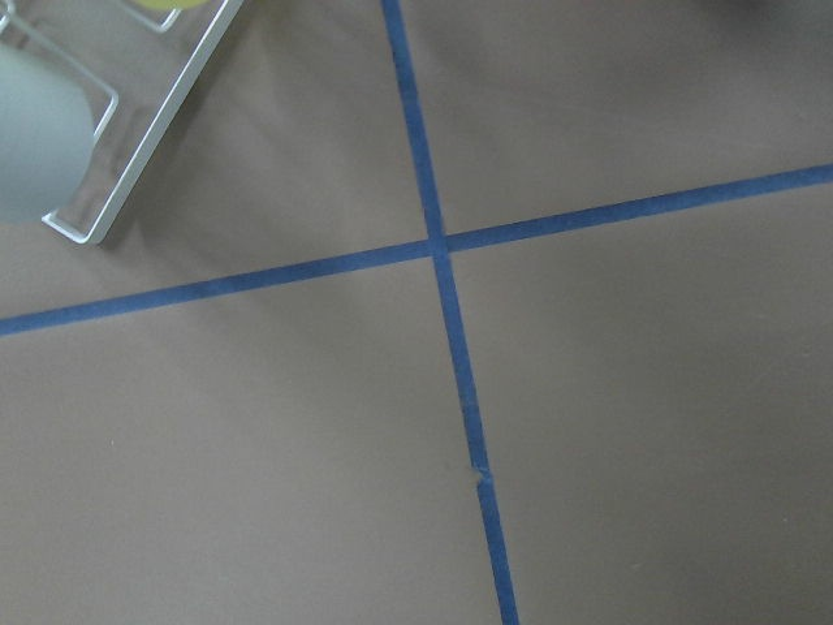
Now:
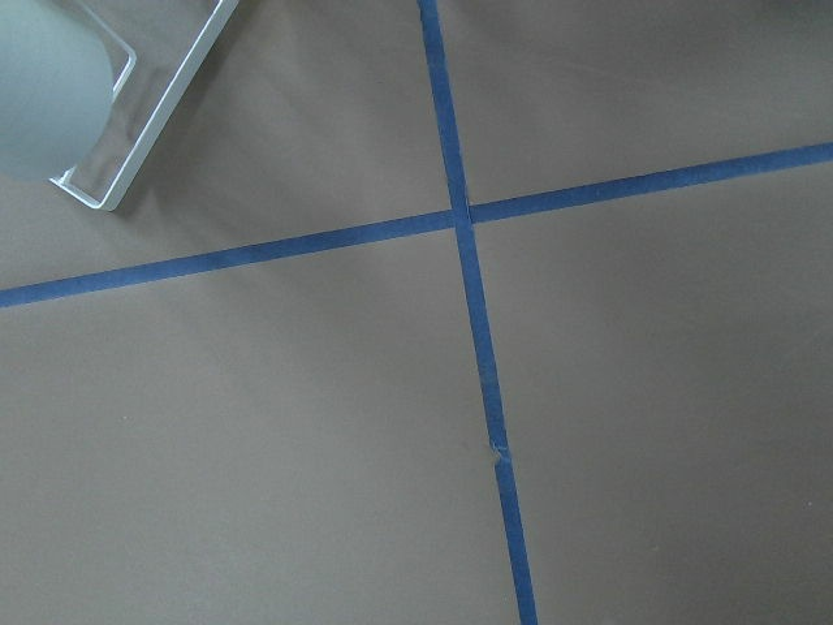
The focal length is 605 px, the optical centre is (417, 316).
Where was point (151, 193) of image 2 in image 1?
[136, 227]
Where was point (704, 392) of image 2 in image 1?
[676, 412]
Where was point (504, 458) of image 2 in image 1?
[485, 479]
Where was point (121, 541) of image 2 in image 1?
[112, 565]
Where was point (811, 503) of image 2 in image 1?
[782, 518]
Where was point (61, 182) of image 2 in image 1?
[48, 218]
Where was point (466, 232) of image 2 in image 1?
[443, 261]
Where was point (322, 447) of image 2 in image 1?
[306, 471]
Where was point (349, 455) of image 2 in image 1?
[333, 478]
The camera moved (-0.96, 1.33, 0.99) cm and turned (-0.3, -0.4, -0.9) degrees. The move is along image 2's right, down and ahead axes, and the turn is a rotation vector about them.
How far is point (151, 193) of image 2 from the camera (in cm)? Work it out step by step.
Same point in image 1: (136, 227)
Lens distortion: small
With the camera's turn undone = (136, 227) rotated by (0.3, 0.4, 0.9) degrees = (142, 220)
Disparity in y = 220 - 193 = 27 px
Pixels from centre = 220 - 316 = -96 px
Depth = (focal length · move down - pixels from centre · move ahead) / disparity = (605 · 1.33 - (-96) · 0.99) / 27 = (804.65 - (-95.04)) / 27 = 899.69 / 27 = 33.3 cm
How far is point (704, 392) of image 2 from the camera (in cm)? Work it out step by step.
Same point in image 1: (676, 412)
Lens distortion: small
With the camera's turn undone = (676, 412) rotated by (0.3, 0.4, 0.9) degrees = (679, 413)
Disparity in x = 679 - 704 = -25 px
Pixels from centre = 679 - 417 = 262 px
Depth = (focal length · move right - pixels from centre · move ahead) / disparity = (605 · (-0.96) - 262 · 0.99) / (-25) = (-580.8 - 259.38) / (-25) = -840.18 / (-25) = 33.6 cm
